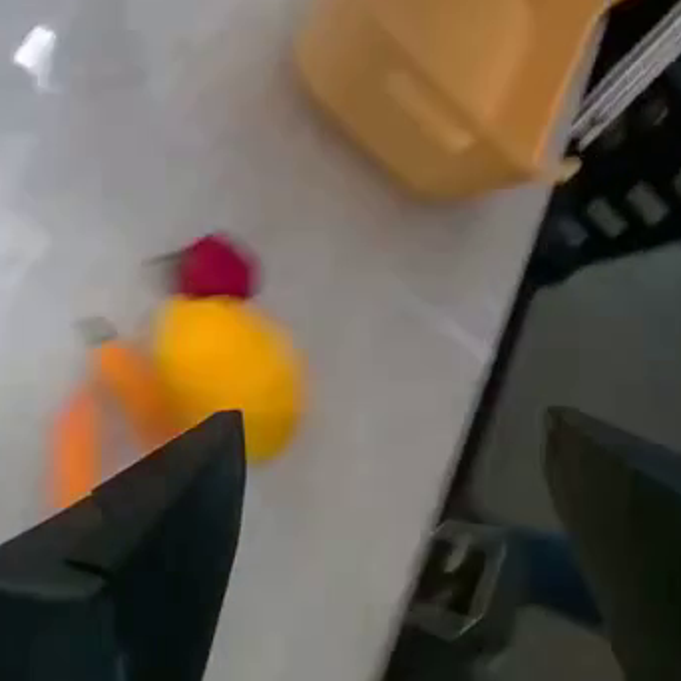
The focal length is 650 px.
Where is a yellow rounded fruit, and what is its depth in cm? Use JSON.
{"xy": [229, 365], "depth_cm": 22.6}
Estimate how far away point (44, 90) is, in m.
0.251
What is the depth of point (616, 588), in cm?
8.2
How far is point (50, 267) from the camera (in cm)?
24.3
